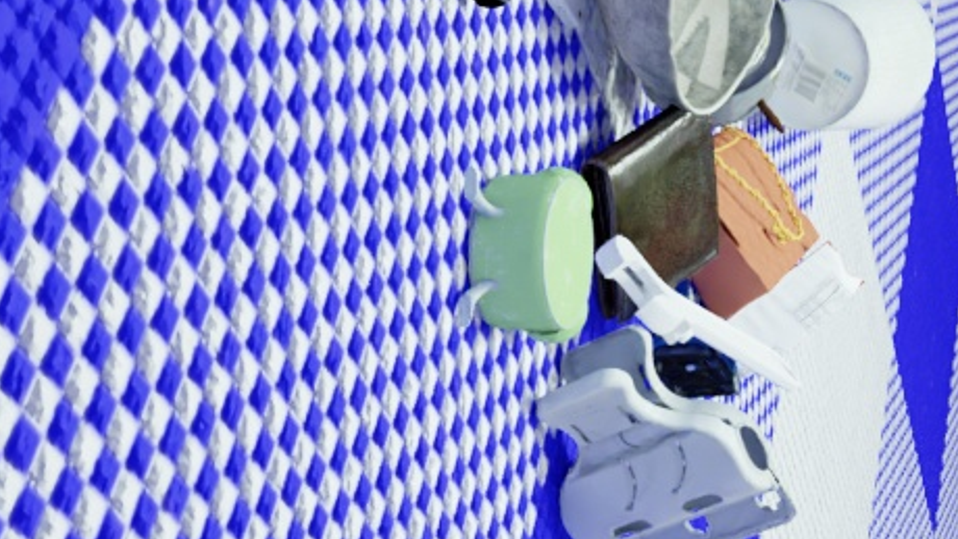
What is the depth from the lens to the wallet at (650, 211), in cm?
116.3
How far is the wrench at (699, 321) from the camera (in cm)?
118.5
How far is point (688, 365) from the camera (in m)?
1.339
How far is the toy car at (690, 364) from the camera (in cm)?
128.1
